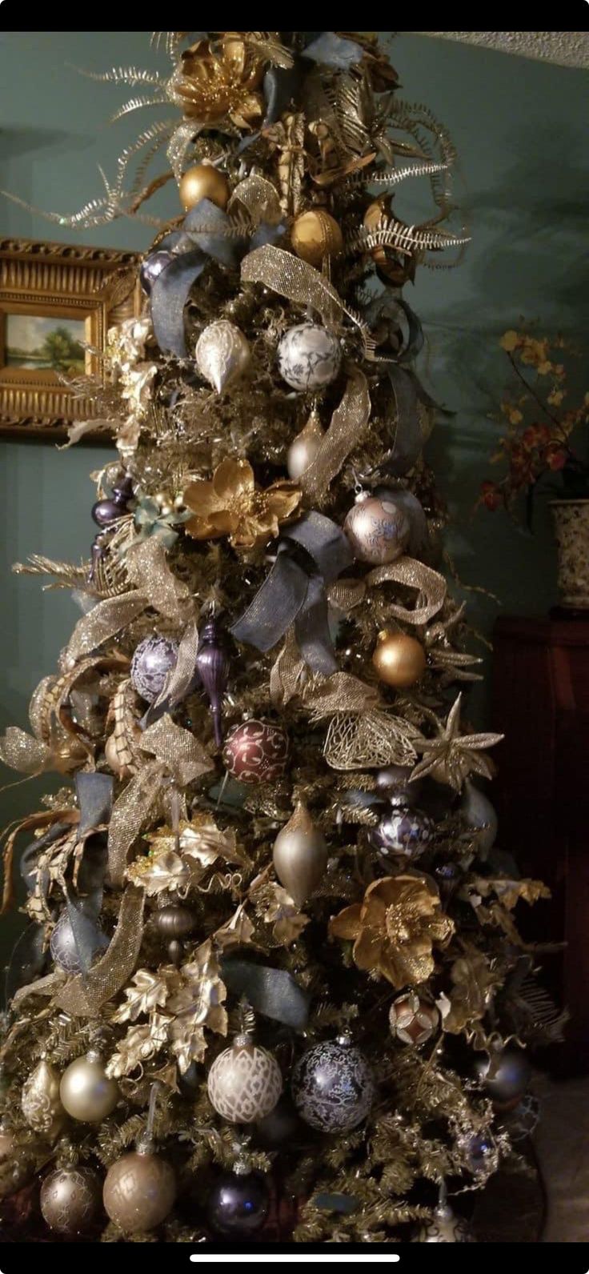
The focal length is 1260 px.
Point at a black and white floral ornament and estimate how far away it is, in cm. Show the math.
Location: (333, 1086)
Opposite edges: (333, 1131), (334, 1039)
Span in the image = sqrt((334 - 333)^2 + (1131 - 1039)^2) = 92 px
Physical span ≈ 10.5 cm
Distance from the camera = focal length * physical span / span in the image = 1260 * 10.5 / 92 = 143.8 cm
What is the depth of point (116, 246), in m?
2.032
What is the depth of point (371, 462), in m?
1.542
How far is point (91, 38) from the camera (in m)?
2.004
